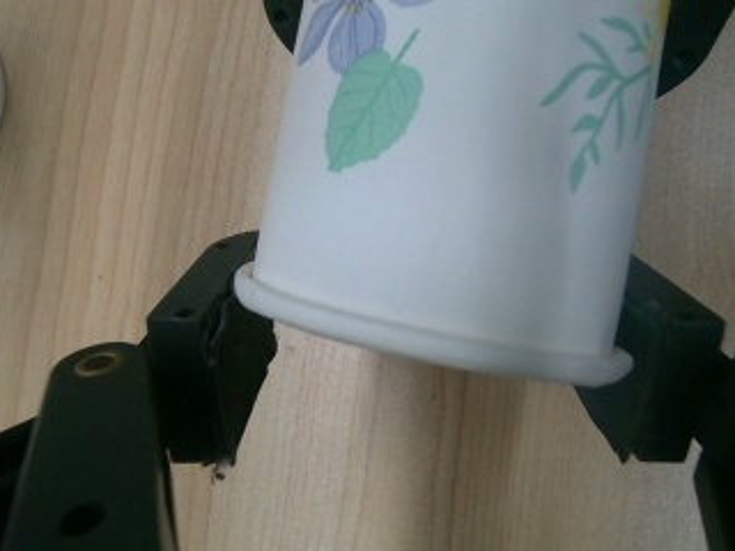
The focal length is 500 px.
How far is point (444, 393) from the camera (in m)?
0.133
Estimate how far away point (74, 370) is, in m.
0.069
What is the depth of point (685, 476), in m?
0.118
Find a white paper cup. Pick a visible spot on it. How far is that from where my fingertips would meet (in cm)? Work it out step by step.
Where the fingertips would meet: at (425, 284), depth ≈ 11.2 cm
White paper cup: at (455, 173), depth ≈ 4.9 cm
Forward = object depth − fingertip depth = 4.9 − 11.2 = -6.3 cm
Right of the fingertips ≈ -0.3 cm
Down from the fingertips ≈ -1.2 cm
Distance = √(forward² + right² + down²) = √((-6.3)² + (-0.3)² + (-1.2)²) = 6.4 cm
